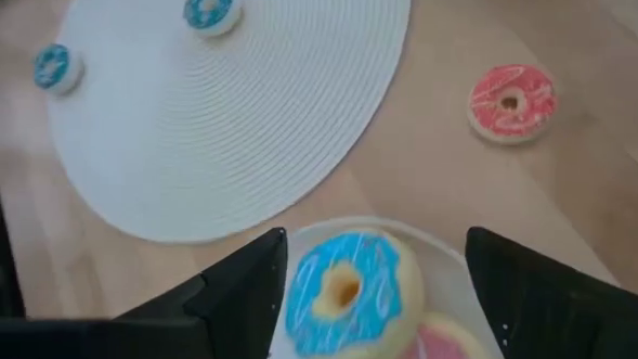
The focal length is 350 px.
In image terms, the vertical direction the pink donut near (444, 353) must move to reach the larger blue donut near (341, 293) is up.
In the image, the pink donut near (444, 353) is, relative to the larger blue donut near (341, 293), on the right.
